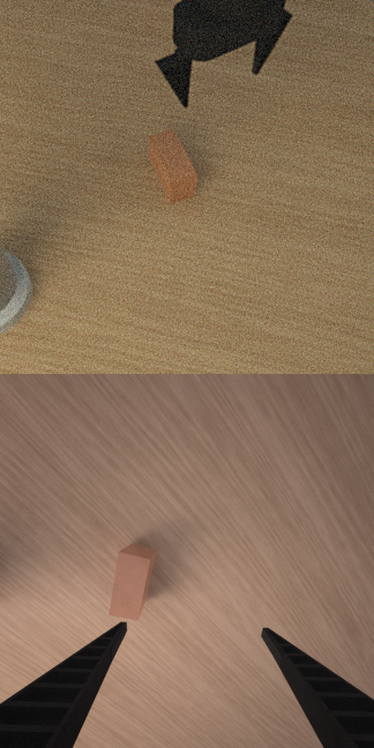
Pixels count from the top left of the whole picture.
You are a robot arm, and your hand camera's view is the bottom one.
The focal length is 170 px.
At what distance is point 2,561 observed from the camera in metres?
0.21

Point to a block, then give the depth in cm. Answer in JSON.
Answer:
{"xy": [131, 581], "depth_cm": 17.7}

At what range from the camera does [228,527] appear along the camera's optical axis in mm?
208

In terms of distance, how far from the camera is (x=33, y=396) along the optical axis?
0.17 m

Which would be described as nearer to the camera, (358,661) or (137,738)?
(358,661)

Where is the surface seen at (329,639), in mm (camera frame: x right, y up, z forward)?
(212, -116, 257)

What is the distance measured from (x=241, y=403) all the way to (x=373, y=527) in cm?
21.4

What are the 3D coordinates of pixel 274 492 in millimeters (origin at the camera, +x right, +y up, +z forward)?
(100, 78, 197)

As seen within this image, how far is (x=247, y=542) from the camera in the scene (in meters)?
0.21

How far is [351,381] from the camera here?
0.557 feet

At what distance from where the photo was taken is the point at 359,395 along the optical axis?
0.568 feet

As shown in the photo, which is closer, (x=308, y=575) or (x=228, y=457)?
(x=228, y=457)

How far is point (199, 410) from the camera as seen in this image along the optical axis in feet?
0.57

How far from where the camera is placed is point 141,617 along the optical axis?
24.0cm

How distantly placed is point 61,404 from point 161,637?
0.29 m

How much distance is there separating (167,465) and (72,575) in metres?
0.18

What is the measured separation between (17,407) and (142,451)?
0.13 meters

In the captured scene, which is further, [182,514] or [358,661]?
[358,661]
